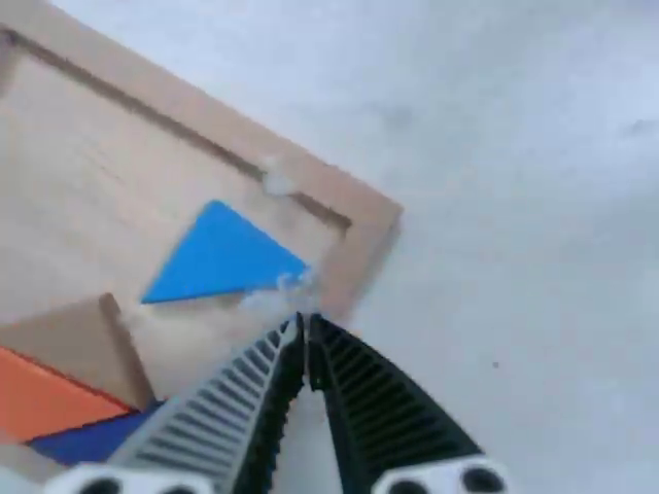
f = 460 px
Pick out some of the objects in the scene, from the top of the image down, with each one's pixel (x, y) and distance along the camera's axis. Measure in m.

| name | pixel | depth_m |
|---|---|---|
| wooden puzzle tray | [107, 156] | 0.131 |
| blue triangle block | [222, 252] | 0.129 |
| brown wooden block | [87, 342] | 0.139 |
| orange puzzle block | [36, 400] | 0.139 |
| blue triangle block | [93, 443] | 0.137 |

